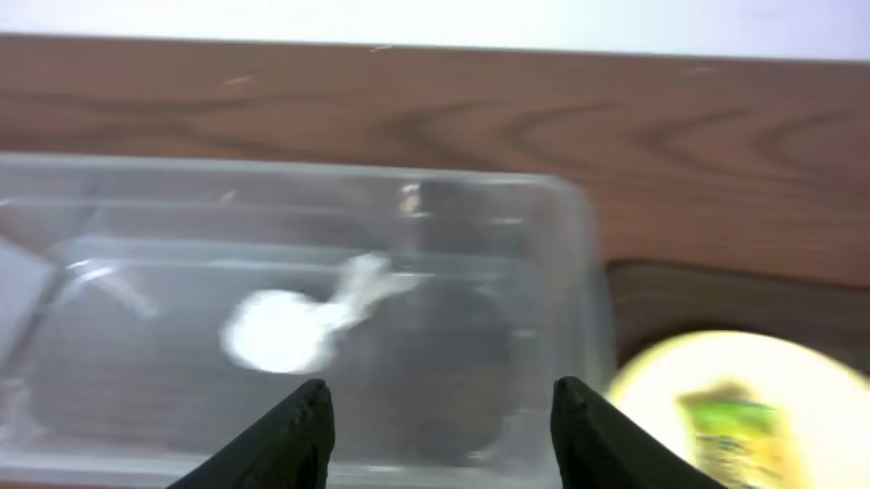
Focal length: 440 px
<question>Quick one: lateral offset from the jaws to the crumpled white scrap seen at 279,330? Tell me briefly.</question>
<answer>Measured left/right from the fingertips, the crumpled white scrap seen at 279,330 sits 9.2 cm left.</answer>
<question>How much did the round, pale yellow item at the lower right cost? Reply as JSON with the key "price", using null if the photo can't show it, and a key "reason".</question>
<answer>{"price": null, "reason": "The photo can't show what it cost."}</answer>
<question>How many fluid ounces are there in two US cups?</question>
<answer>16 fluid ounces</answer>
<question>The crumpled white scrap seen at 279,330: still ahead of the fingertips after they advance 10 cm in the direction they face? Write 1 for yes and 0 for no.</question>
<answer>1</answer>
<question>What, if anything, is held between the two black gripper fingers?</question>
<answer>Nothing</answer>
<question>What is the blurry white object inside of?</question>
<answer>A clear plastic bin</answer>
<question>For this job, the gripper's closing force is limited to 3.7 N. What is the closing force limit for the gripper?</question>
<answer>3.7 N</answer>
